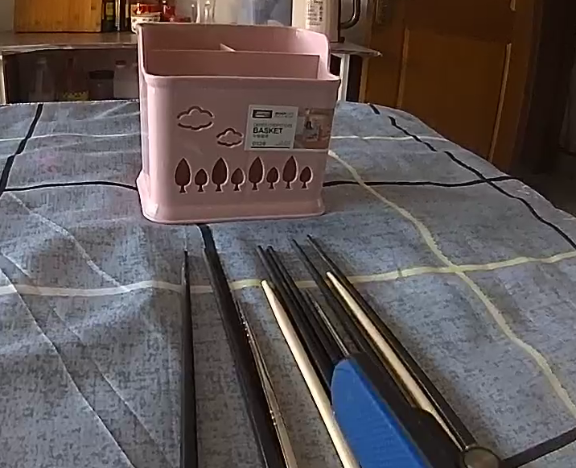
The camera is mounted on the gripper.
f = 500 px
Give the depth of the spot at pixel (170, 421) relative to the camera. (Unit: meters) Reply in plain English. Measured from the camera, the spot at pixel (170, 421) is 0.198 meters away.
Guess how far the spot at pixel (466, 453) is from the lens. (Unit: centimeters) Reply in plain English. In camera coordinates, the spot at pixel (466, 453) has a depth of 7.9 centimeters.
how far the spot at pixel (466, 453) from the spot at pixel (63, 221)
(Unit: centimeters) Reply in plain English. Measured point to point, the spot at pixel (466, 453) and the spot at pixel (63, 221) are 32.4 centimeters apart.
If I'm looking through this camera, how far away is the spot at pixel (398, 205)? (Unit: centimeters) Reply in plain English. The depth of the spot at pixel (398, 205) is 43.6 centimeters.
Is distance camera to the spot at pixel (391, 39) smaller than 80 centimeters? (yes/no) no
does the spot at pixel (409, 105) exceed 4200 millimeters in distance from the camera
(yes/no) no
